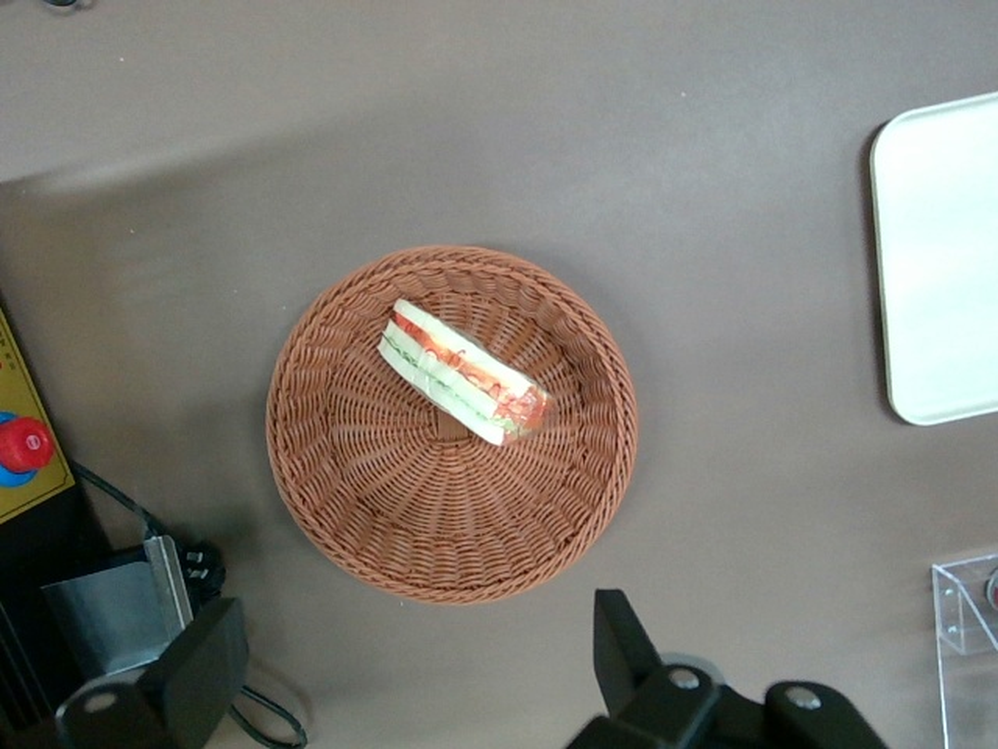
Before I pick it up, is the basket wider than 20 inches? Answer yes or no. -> No
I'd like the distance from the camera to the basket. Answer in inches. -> Around 20.9 inches
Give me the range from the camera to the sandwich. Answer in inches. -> Around 16.8 inches
